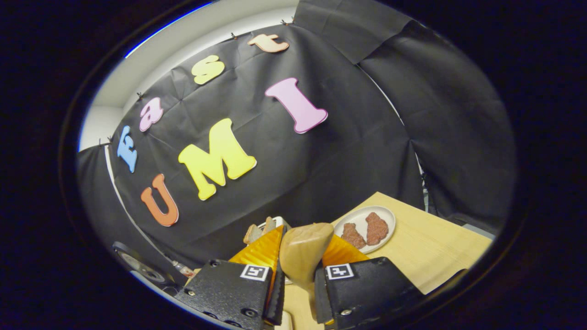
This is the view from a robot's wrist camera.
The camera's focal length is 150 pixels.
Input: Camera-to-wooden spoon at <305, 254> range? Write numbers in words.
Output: Seven centimetres.
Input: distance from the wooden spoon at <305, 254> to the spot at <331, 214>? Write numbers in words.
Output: Sixty-four centimetres.
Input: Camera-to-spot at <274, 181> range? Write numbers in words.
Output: Sixty-four centimetres.
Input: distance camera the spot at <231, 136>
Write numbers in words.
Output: Sixty-four centimetres.
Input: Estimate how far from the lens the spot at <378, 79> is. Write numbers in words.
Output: Fifty-five centimetres.
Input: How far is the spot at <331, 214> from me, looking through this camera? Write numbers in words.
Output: Sixty-six centimetres.
